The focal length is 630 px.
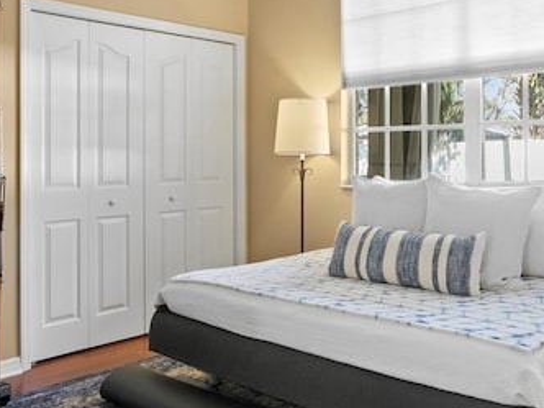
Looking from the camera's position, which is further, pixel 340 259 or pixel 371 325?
pixel 340 259

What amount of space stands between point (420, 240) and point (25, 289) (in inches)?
88.5

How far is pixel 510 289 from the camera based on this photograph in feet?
8.49

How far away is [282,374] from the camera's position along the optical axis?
8.30 ft

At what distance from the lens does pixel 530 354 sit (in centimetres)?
184

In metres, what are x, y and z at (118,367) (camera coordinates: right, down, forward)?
(-0.77, 0.83, 3.44)

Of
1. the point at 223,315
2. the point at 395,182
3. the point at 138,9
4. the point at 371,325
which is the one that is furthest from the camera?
the point at 138,9

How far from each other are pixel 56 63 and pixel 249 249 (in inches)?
73.5

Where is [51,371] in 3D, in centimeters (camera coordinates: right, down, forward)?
(-118, 90, 372)

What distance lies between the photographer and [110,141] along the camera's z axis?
13.3ft

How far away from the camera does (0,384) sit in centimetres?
331

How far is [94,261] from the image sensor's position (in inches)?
159

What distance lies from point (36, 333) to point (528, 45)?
10.3 feet

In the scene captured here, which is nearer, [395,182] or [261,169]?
[395,182]

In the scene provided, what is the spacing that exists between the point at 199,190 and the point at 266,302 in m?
1.94

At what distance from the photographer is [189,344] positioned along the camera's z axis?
301cm

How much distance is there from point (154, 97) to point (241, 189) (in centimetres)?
93

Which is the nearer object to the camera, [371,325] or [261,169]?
[371,325]

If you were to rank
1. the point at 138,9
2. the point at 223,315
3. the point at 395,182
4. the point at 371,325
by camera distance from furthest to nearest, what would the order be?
the point at 138,9 → the point at 395,182 → the point at 223,315 → the point at 371,325

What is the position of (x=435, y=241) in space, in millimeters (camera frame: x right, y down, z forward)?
(709, 165, 2689)

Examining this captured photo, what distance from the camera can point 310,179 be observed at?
4.30 meters

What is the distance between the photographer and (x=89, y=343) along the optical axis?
13.3ft

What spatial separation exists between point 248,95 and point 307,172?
0.81 metres
